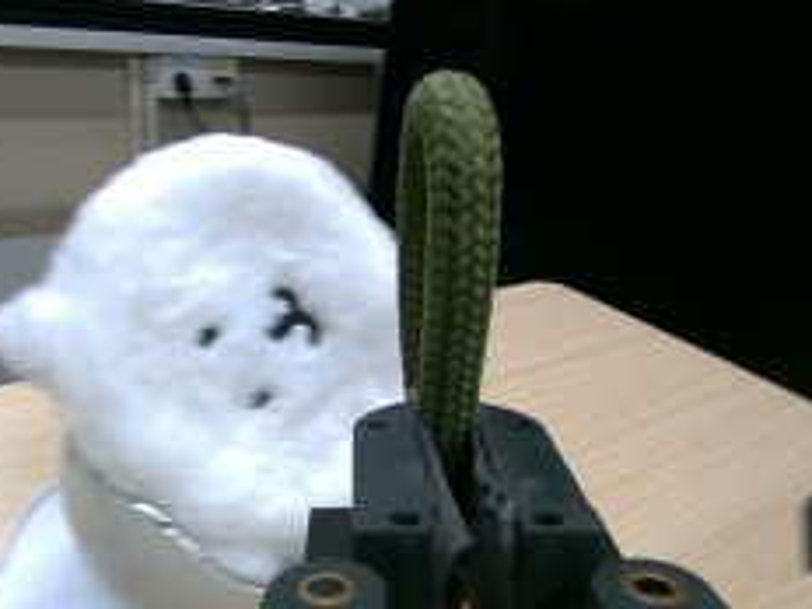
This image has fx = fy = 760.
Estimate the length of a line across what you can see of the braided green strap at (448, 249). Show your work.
Physical span ≈ 5.3 cm
Endpoints: (448, 71), (448, 474)
Span in pixels = 474 - 71 = 403 px
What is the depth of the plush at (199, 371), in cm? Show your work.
Physical span ≈ 12.7 cm
Endpoints: (110, 478), (353, 188)
Span in pixels = √((353 - 110)² + (478 - 188)²) = 378 px
Depth = focal length · physical span / span in pixels = 760 · 12.7 / 378 = 25.5 cm
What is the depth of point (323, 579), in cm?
7.3
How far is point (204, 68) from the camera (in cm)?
154.6
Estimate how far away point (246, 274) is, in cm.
25.3
